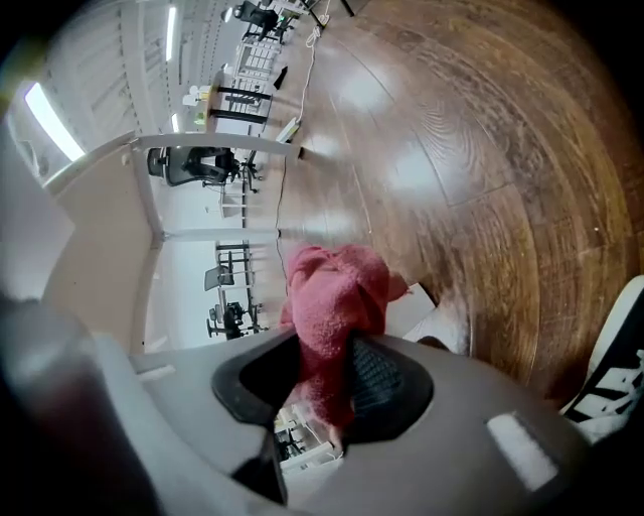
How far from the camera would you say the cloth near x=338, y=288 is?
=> about 9.5 cm
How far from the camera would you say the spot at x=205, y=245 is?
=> about 367.5 cm
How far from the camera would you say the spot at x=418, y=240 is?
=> about 24.3 cm
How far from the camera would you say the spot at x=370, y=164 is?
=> about 31.5 cm
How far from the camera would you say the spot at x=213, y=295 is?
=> about 359.8 cm
